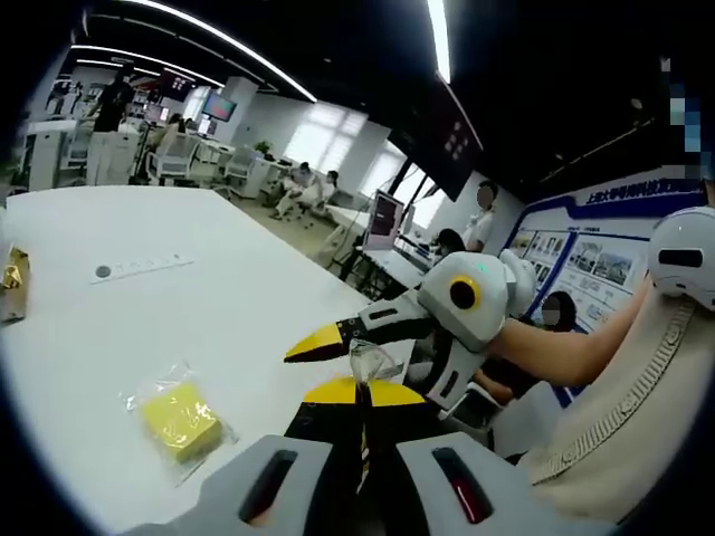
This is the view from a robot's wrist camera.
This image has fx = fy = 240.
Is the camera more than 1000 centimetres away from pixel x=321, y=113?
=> Nope.
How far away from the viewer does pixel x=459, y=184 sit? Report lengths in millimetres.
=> 1076 millimetres.
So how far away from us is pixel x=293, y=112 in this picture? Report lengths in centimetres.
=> 495.5 centimetres.
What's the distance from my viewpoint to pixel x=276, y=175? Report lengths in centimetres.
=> 429.7 centimetres.
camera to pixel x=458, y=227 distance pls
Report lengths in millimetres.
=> 4476 millimetres.
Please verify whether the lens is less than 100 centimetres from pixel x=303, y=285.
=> Yep.
